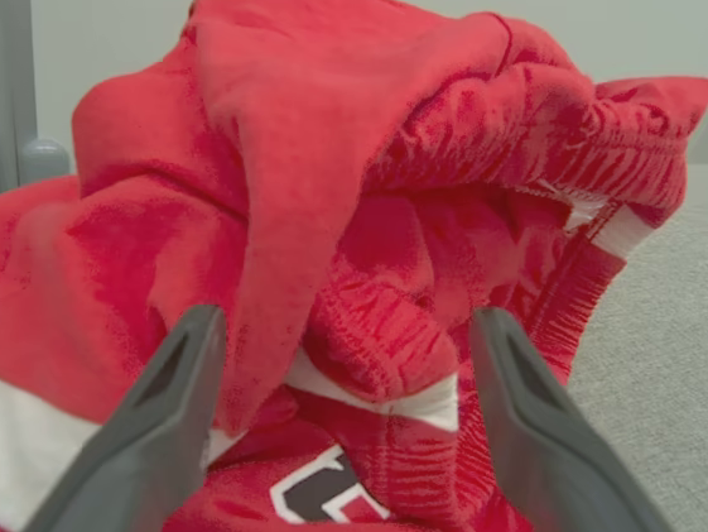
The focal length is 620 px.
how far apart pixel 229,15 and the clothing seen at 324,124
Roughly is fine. about 9 centimetres
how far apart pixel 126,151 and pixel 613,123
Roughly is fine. about 10 centimetres
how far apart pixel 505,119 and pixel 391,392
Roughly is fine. about 5 centimetres
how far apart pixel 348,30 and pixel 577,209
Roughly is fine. about 8 centimetres
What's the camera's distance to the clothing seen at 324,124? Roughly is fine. about 10 centimetres
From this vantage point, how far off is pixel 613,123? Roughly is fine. about 13 centimetres
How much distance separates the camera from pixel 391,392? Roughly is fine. about 12 centimetres
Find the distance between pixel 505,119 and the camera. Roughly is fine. about 11 centimetres
